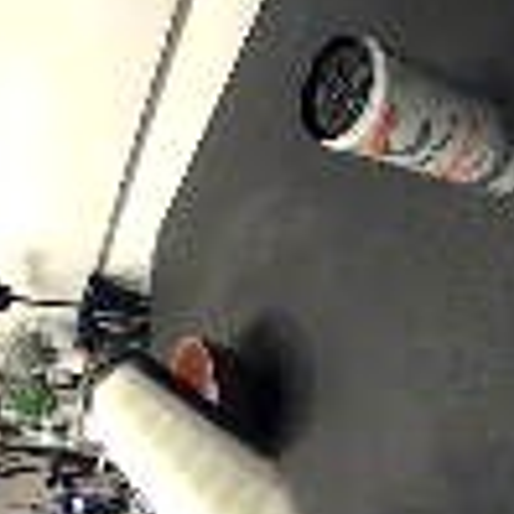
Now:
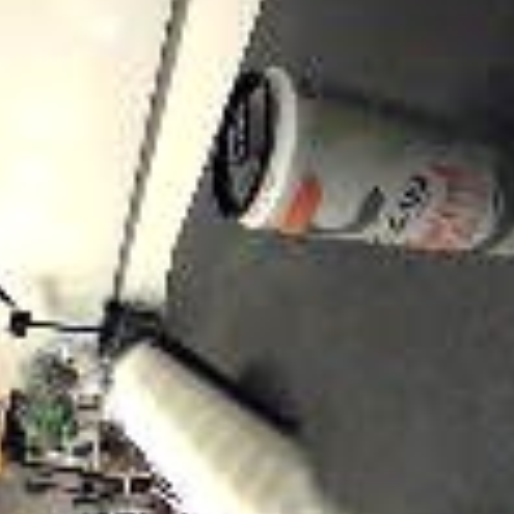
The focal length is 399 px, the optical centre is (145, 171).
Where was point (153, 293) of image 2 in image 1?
[139, 270]
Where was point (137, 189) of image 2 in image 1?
[128, 170]
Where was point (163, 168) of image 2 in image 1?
[155, 151]
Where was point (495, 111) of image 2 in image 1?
[487, 89]
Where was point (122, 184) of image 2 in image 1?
[114, 161]
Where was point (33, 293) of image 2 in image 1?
[17, 268]
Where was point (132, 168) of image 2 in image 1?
[126, 146]
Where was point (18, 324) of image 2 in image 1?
[0, 298]
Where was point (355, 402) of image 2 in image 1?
[371, 332]
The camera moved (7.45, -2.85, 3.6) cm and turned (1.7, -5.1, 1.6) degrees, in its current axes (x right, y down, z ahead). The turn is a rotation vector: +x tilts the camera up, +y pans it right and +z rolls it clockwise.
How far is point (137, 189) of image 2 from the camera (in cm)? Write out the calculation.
In image 1: (128, 170)
Lens distortion: small
Without the rotation = (128, 170) rotated by (-1.7, 5.1, -1.6) degrees = (164, 182)
Parallax in x = 164 − 137 = 27 px
Pixels from centre = 164 − 145 = 19 px
Depth = (focal length × move right − pixels from centre × move ahead) ÷ parallax = (399 × 7.45 − 19 × 3.6) ÷ 27 = (2972.55 − 68.4) ÷ 27 = 2904.15 ÷ 27 = 107.6 cm
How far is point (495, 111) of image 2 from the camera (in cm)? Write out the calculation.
In image 1: (487, 89)
Lens distortion: too large to triangulate
Depth by eye ≈ 18.1 cm
